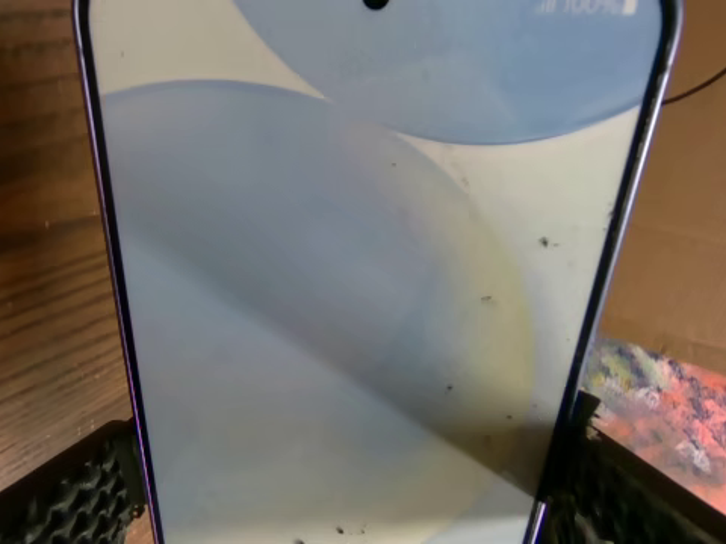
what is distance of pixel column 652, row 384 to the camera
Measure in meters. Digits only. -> 0.986
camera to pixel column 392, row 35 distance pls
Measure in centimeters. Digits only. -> 6.4
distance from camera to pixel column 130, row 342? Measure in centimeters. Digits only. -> 7.7
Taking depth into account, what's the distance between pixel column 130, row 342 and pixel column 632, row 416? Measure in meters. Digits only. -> 1.147
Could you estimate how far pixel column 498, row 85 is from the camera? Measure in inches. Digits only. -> 2.6
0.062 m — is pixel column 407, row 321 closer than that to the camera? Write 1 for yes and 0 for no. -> 0
